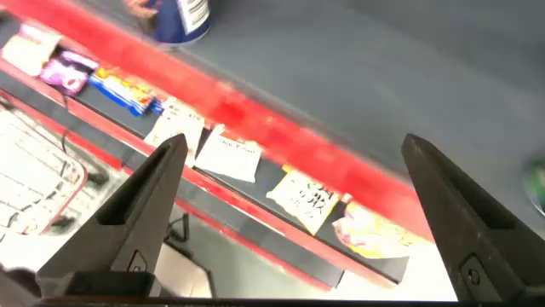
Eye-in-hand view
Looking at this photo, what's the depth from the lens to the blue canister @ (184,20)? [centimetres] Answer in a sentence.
Looking through the camera, the blue canister @ (184,20) is about 21.6 cm away.
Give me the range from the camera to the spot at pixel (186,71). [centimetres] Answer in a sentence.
The spot at pixel (186,71) is at a depth of 23.8 cm.
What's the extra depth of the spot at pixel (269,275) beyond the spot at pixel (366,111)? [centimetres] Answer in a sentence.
Depth-wise, the spot at pixel (269,275) exceeds the spot at pixel (366,111) by 79.6 cm.
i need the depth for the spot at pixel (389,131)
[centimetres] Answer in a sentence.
Looking through the camera, the spot at pixel (389,131) is about 22.6 cm away.
